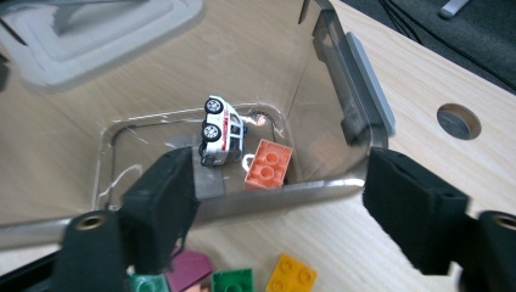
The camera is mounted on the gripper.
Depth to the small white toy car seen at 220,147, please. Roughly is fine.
23 cm, roughly.

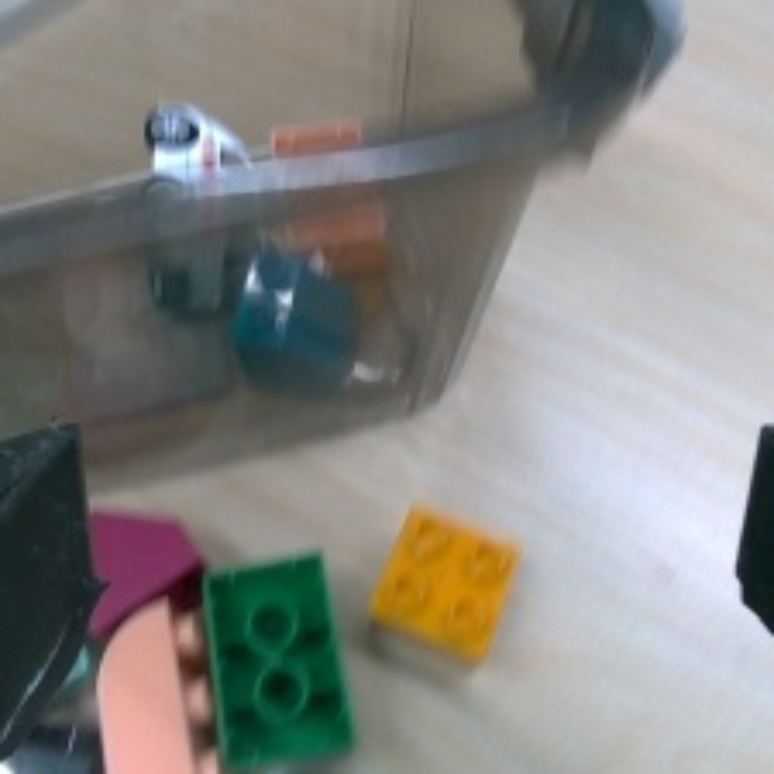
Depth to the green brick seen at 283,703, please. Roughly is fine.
18 cm, roughly.

